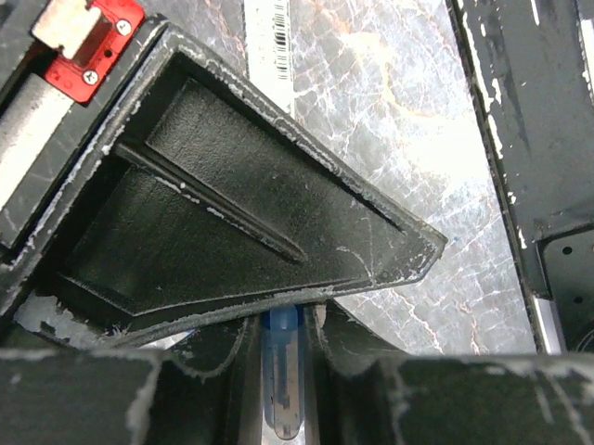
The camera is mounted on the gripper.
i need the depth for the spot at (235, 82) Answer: 76 mm
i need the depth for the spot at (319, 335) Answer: 84 mm
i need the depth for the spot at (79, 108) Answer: 68 mm
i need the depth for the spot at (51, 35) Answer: 61 mm
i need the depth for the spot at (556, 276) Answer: 287 mm
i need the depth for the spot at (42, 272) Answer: 77 mm
